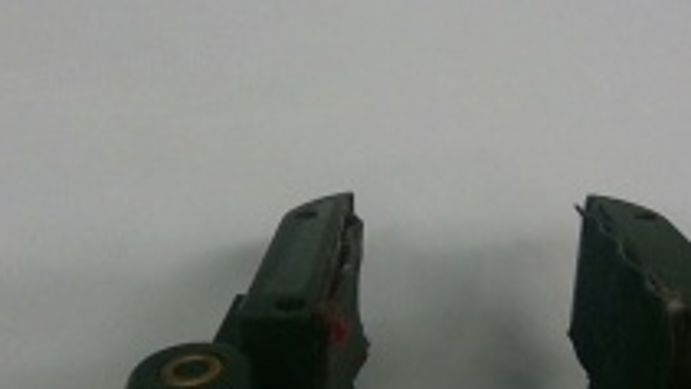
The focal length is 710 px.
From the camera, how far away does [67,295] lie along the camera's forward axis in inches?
4.64

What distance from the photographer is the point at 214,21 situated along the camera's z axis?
15.8 cm

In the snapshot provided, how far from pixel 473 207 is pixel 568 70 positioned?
0.045 metres

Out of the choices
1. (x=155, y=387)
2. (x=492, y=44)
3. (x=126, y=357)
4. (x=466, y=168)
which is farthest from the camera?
(x=492, y=44)

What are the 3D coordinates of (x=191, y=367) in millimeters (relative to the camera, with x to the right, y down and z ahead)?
(-14, 16, 65)

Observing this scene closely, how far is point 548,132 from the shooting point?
0.143 metres

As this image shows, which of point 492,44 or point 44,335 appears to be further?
point 492,44

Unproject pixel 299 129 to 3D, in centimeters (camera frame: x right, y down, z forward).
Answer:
(-0.9, -1.3, 14.1)

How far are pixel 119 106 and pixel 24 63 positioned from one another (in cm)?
2.3

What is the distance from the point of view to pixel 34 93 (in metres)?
0.144

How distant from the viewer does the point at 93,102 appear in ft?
0.469

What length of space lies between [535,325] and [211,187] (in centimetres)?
6.3

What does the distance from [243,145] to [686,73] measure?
3.88 inches

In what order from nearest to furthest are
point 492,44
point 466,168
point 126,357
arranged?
point 126,357 < point 466,168 < point 492,44

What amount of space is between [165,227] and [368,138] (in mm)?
42

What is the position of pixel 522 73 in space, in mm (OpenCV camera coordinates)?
(39, -26, 153)

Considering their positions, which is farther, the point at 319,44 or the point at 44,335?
the point at 319,44

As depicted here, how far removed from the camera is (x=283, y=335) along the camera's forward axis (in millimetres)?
67

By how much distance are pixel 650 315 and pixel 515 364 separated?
0.048 meters

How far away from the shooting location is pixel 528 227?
129 mm

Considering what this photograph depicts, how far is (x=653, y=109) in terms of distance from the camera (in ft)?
0.485

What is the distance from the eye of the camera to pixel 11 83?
0.145 m
